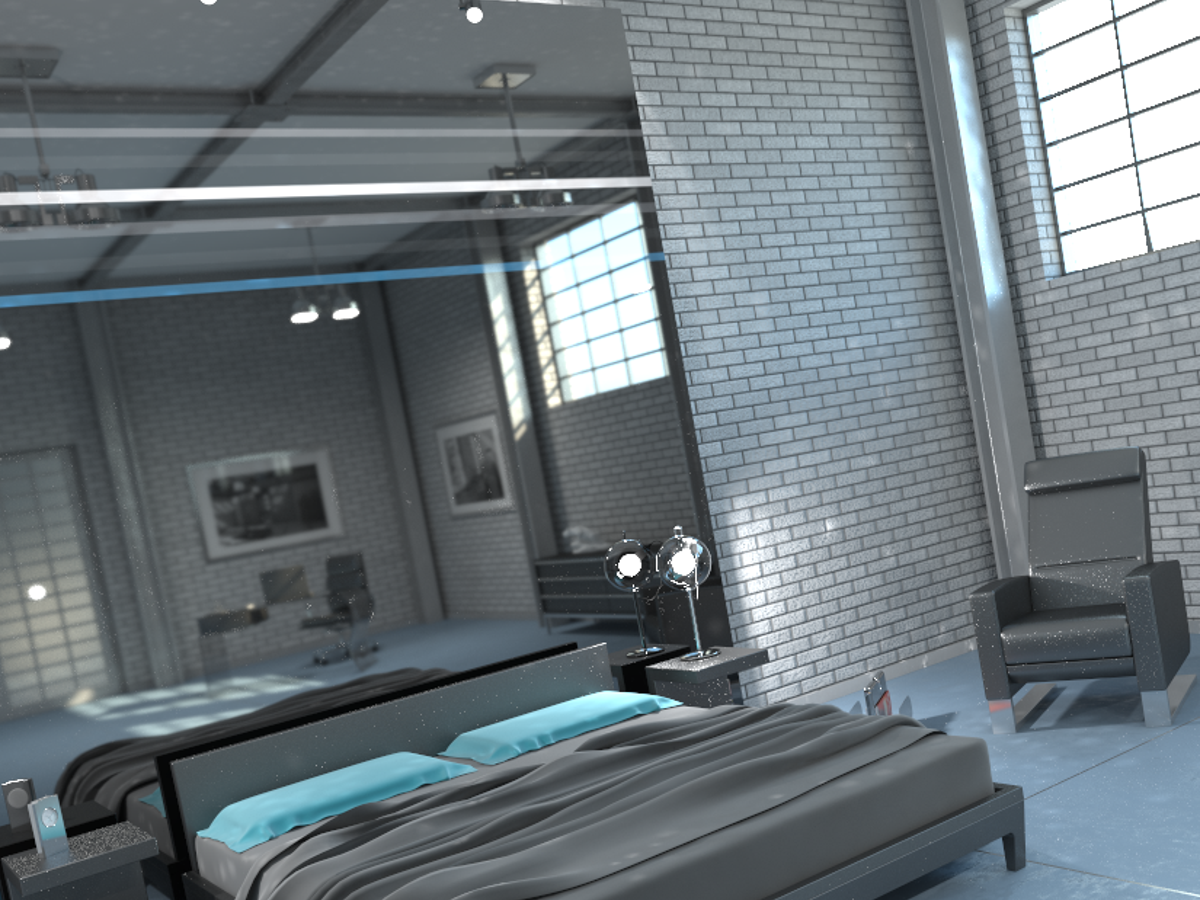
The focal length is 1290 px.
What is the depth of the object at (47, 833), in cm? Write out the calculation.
Edges: (45, 796), (60, 863)
Actual span ≈ 22.5 cm
Span in the image = sqrt((60 - 45)^2 + (863 - 796)^2) = 69 px
Distance = focal length * actual span / span in the image = 1290 * 22.5 / 69 = 420.7 cm
